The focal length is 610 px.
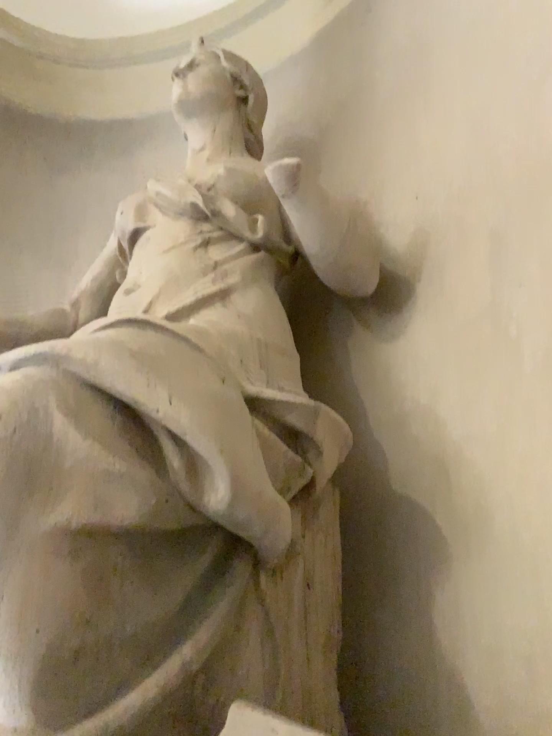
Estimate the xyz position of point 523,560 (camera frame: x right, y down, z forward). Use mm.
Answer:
(574, 454, 1433)

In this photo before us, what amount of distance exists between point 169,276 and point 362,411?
78cm

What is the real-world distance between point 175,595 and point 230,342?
62 centimetres

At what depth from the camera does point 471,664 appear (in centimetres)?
149

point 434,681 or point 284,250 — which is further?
point 284,250

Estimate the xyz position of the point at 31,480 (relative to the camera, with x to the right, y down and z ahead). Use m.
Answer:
(-0.40, 0.19, 1.01)

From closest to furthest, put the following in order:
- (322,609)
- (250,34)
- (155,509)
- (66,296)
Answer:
(155,509), (322,609), (66,296), (250,34)

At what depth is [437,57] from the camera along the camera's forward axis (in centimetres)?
228

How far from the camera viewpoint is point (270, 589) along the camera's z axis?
4.61 feet

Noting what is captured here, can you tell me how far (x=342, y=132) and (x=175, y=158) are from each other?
3.89 feet

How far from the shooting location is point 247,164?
7.04ft

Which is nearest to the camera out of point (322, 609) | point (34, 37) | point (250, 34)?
point (322, 609)

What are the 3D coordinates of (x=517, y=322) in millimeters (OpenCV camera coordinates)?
(636, -117, 1626)

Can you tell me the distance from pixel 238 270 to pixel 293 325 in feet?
2.11

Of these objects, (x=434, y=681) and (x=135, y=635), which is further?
(x=434, y=681)

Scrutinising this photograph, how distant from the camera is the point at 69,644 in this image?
100cm

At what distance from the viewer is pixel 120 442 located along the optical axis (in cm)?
112

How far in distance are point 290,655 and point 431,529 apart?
1.80ft

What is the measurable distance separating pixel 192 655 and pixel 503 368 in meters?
1.06

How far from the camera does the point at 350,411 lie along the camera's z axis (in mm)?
2117

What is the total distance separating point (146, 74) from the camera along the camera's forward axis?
3.76 meters

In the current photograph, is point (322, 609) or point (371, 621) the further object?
point (371, 621)

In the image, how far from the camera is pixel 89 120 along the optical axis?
369cm
